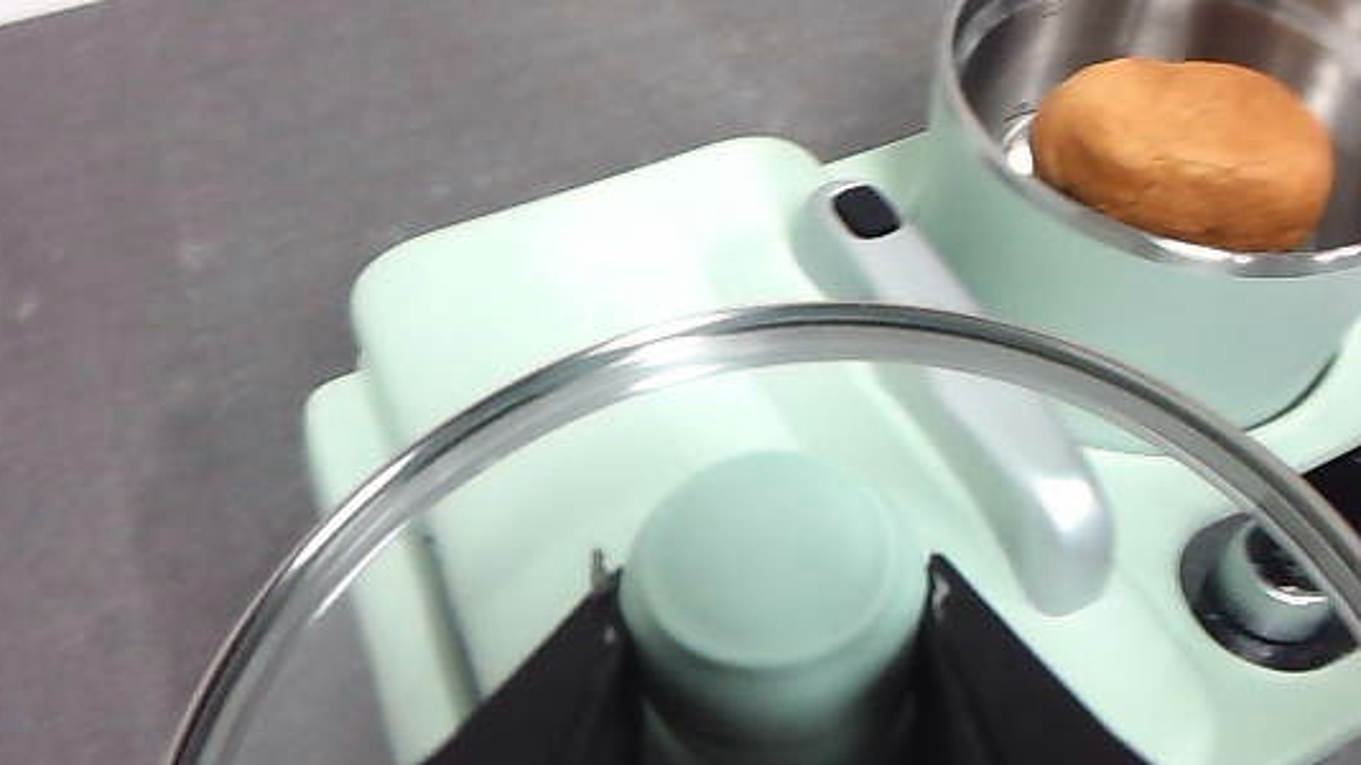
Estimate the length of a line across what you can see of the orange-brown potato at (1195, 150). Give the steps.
Actual span: about 8.9 cm
Edge pixels: (1056, 84), (1325, 212)
Span in the image = sqrt((1325 - 1056)^2 + (212 - 84)^2) = 298 px
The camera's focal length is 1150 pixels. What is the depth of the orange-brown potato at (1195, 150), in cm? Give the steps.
Distance from the camera = focal length * actual span / span in the image = 1150 * 8.9 / 298 = 34.3 cm
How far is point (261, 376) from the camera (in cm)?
44.5
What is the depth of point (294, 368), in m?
0.45
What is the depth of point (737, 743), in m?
0.10
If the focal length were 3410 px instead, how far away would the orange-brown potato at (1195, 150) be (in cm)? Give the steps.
Distance from the camera = focal length * actual span / span in the image = 3410 * 8.9 / 298 = 101.8 cm
